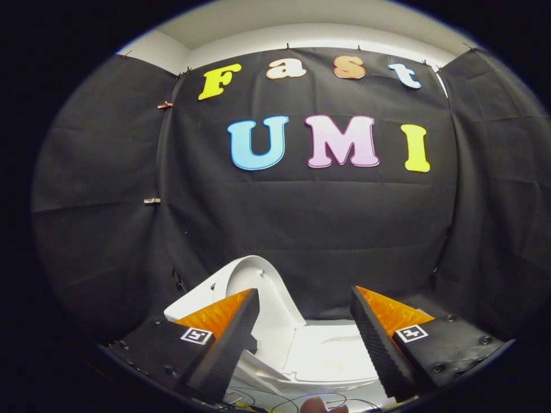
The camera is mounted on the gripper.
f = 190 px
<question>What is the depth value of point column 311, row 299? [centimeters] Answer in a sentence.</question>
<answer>The distance between the lens and point column 311, row 299 is 99.0 centimeters.</answer>
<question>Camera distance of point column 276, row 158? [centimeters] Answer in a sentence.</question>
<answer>Seen from the camera, point column 276, row 158 lies at a depth of 87.3 centimeters.</answer>
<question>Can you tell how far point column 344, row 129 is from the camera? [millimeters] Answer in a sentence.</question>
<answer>Relative to the camera, point column 344, row 129 sits at a depth of 791 millimeters.</answer>
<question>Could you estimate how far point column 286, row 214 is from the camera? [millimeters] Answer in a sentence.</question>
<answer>Measured from the camera, point column 286, row 214 is 909 millimeters away.</answer>
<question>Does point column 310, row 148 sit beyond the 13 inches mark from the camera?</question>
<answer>Yes.</answer>
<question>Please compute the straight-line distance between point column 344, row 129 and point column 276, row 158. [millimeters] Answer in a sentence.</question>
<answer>The straight-line distance between point column 344, row 129 and point column 276, row 158 is 380 millimeters.</answer>
